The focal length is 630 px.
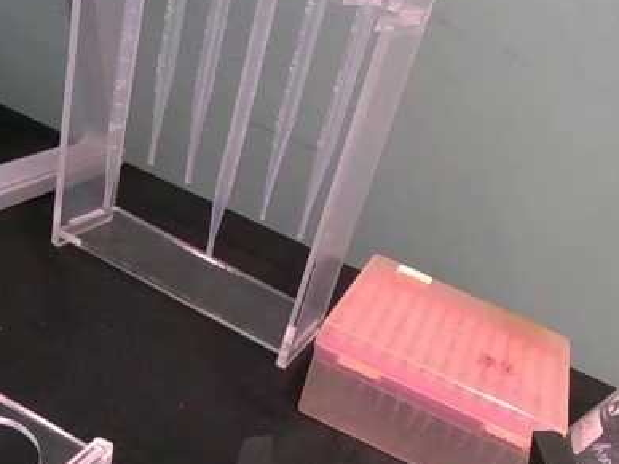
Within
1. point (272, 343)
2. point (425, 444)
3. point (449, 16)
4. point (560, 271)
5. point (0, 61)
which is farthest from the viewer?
point (0, 61)

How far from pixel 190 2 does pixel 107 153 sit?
0.44 m

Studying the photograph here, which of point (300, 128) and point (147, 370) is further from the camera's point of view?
point (300, 128)

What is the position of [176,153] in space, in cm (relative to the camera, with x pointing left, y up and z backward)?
(16.7, 9.8, -81.5)

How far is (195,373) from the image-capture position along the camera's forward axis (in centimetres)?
30.8

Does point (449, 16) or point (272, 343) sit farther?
point (449, 16)

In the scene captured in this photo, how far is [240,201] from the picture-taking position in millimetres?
801

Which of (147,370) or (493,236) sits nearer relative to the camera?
(147,370)

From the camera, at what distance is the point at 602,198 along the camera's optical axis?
0.64m

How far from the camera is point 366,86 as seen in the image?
26.0cm

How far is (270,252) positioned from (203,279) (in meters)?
0.07

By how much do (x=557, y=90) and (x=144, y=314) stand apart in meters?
0.48

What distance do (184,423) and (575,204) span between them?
1.694 ft

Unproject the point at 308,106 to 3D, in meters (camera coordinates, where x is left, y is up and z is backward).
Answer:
(0.000, 0.142, -0.720)

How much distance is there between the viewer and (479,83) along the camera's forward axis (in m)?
0.65

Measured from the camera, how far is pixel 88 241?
1.191 ft

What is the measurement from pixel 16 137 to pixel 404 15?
325 millimetres

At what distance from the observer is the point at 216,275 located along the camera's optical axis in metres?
0.37

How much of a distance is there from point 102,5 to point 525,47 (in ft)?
1.45

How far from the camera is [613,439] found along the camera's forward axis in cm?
26.9

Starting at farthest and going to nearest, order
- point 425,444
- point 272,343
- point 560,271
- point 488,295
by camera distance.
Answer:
point 488,295 > point 560,271 > point 272,343 > point 425,444

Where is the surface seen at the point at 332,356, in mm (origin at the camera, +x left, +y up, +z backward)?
(-11, -56, -283)

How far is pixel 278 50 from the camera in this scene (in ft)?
2.33
